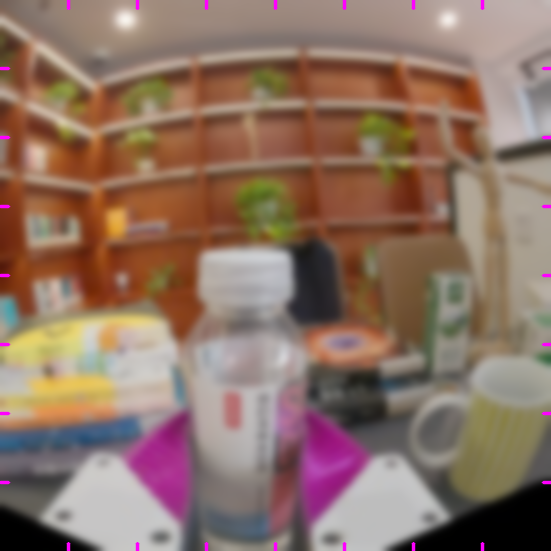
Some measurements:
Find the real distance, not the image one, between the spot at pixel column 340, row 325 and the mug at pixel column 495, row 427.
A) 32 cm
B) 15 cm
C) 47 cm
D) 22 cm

A

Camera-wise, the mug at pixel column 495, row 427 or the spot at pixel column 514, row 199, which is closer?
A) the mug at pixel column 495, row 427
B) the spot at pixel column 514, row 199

A

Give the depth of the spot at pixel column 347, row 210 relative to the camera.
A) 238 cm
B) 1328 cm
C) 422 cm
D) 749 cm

A

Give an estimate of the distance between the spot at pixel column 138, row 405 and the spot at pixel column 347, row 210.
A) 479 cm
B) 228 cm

B

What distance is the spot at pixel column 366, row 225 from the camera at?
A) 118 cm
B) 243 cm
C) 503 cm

B

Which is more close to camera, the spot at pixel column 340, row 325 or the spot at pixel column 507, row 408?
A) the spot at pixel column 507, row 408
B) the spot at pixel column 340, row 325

A

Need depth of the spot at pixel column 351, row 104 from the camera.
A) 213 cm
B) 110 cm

A

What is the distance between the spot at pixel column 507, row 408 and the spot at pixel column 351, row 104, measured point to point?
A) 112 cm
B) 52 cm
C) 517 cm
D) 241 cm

D

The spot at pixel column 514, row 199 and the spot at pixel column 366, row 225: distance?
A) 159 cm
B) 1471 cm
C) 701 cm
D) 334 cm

A

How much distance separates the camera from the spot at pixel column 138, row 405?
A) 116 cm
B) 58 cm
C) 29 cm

C

